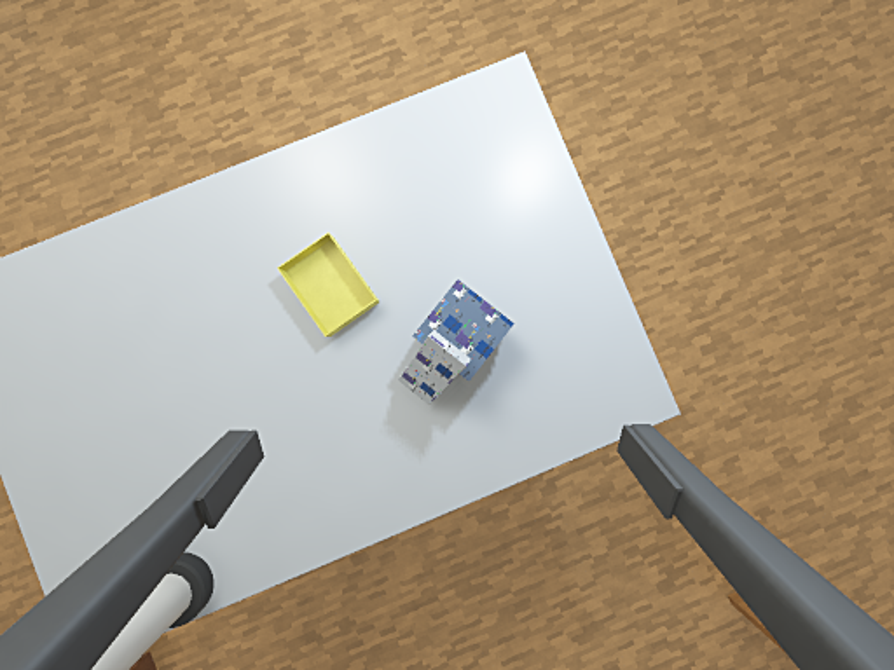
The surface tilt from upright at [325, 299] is 90°.
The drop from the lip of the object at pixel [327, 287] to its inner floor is 0.02 m.
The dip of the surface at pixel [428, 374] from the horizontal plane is 47°.
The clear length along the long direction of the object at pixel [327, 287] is 0.11 m.
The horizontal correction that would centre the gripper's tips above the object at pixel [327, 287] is 0.20 m.
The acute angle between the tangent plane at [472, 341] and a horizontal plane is 0°.
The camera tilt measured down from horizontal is 88°.
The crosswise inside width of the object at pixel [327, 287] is 0.08 m.
